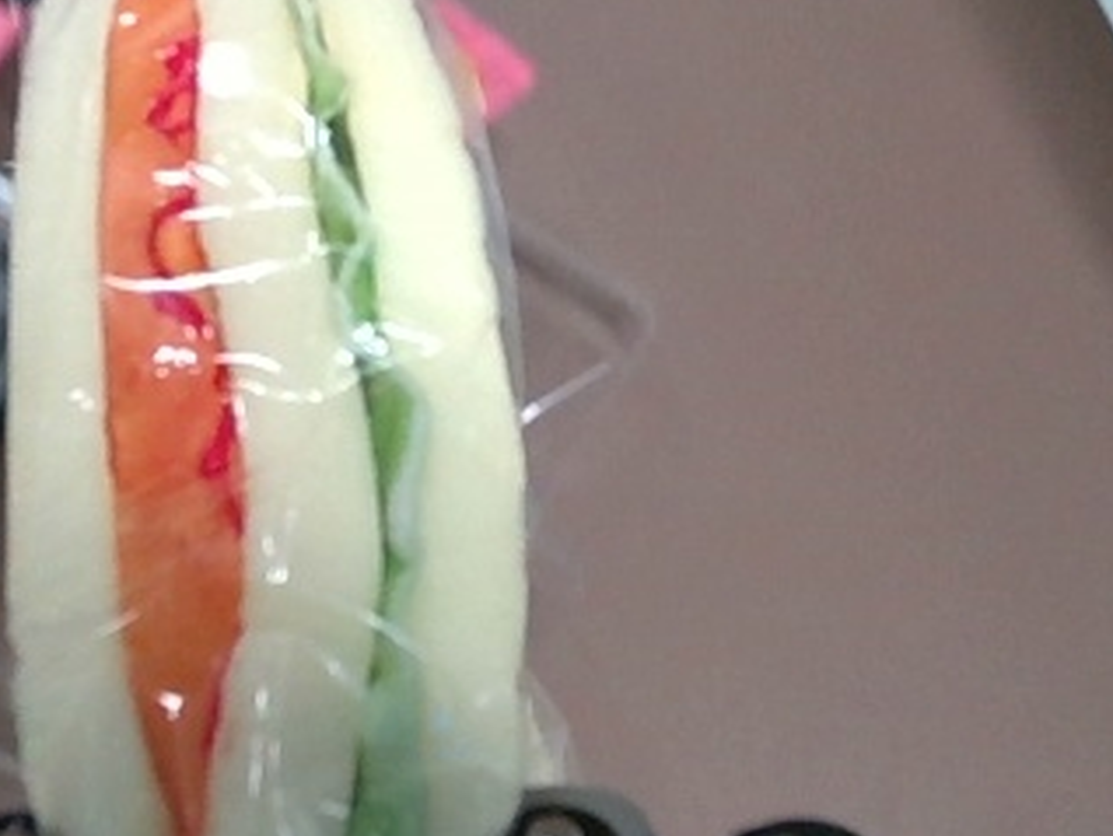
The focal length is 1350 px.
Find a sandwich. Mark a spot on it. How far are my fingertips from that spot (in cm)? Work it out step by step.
Where the fingertips would meet: pixel (329, 720), depth: about 15.5 cm
Sandwich: pixel (264, 379), depth: about 12.0 cm
Forward = object depth - fingertip depth = 12.0 - 15.5 = -3.5 cm
Right of the fingertips: about -0.4 cm
Down from the fingertips: about -4.2 cm
Straight-line distance = sqrt(forward^2 + right^2 + down^2) = sqrt((-3.5)^2 + (-0.4)^2 + (-4.2)^2) = 5.5 cm
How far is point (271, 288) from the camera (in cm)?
12.3
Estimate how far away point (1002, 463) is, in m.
0.504
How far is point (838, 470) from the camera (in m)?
0.491
